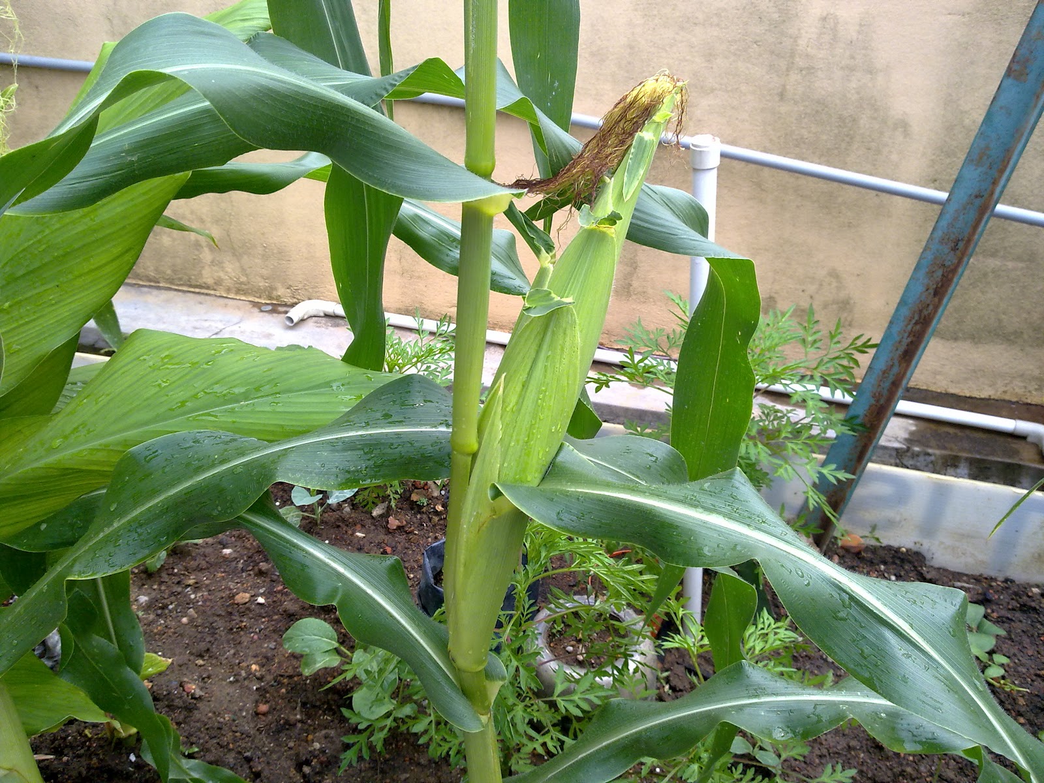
### Which lies at a shorter distance from the camera: the black plant pot or the corn ear? Answer in a sentence.
Of the corn ear and the black plant pot, the one nearer the lens is the corn ear.

### If you measured straight from the black plant pot located at (436, 591) to the corn ear located at (545, 380) with a ruler, what would you get? Answer in a sentence.
The corn ear located at (545, 380) lies at a distance from the black plant pot located at (436, 591) of about 0.422 m.

### Which is at a greater distance from the camera, the spot at (55, 499) or the spot at (477, 24)? Answer in a sentence.
Between the spot at (55, 499) and the spot at (477, 24), the more distant from the lens is the spot at (55, 499).

### Let me know the depth of the spot at (881, 631). Answer in a sentence.
As far as I can tell, the spot at (881, 631) is 0.494 m from the camera.

